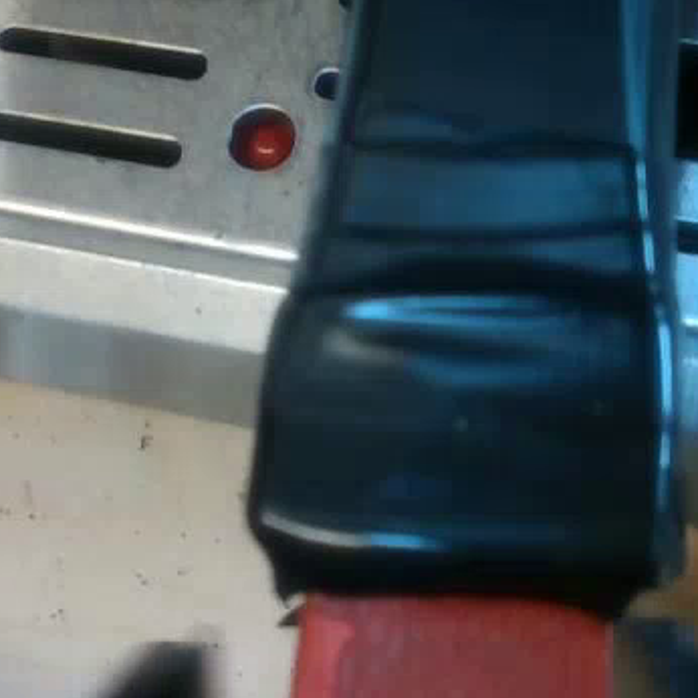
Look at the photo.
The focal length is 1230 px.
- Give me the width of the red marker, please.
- 10 millimetres
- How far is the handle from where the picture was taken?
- 80 millimetres
